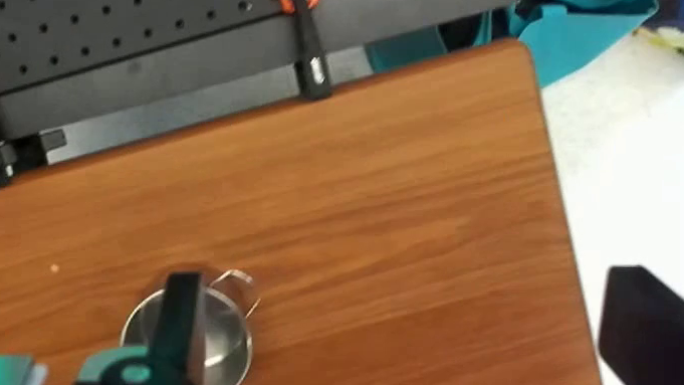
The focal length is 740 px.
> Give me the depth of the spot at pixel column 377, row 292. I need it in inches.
23.4 inches.
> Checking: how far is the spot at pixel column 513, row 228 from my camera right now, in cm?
59.8 centimeters.
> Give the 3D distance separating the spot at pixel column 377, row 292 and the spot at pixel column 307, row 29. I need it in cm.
21.3 centimeters.
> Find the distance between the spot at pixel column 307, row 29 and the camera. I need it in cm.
55.2 centimeters.
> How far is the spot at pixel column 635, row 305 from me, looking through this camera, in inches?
5.8 inches.
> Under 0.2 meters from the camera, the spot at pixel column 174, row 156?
No.
